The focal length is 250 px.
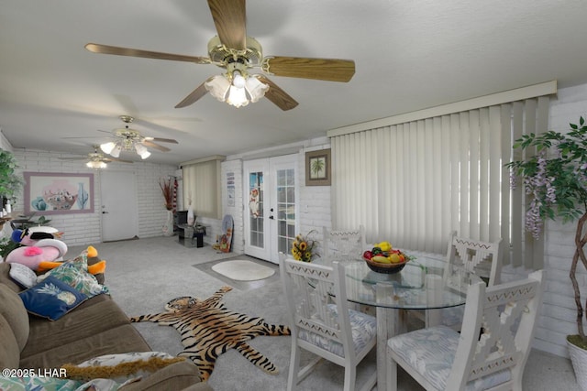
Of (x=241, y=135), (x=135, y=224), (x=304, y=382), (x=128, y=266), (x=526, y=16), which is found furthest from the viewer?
(x=135, y=224)

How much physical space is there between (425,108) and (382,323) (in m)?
2.01

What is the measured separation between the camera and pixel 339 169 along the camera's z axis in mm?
3348

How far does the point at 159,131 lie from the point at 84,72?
66.3 inches

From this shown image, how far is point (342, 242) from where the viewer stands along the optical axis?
281 centimetres

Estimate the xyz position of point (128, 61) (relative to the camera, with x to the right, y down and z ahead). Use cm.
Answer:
(-105, -85, 162)

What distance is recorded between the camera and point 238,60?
1.19 metres

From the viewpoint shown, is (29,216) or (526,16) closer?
(526,16)

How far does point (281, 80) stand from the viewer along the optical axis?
190 centimetres

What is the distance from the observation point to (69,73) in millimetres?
1791

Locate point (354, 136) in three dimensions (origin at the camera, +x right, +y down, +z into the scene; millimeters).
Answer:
(758, -729, 3156)

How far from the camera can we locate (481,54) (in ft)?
4.98

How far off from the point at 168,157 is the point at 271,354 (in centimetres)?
521

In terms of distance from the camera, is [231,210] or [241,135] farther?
[231,210]

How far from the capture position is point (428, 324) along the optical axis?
77.2 inches

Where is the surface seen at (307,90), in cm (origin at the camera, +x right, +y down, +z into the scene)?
(12, -86, 207)

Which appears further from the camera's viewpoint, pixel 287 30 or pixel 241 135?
pixel 241 135

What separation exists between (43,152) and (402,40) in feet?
23.7

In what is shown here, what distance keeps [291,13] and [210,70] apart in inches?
31.7

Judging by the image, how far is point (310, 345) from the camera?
1593 mm

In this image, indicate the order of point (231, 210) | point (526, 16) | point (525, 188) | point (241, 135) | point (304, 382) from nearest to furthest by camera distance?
1. point (526, 16)
2. point (304, 382)
3. point (525, 188)
4. point (241, 135)
5. point (231, 210)

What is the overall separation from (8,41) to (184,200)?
590cm

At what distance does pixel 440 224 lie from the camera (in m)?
2.53
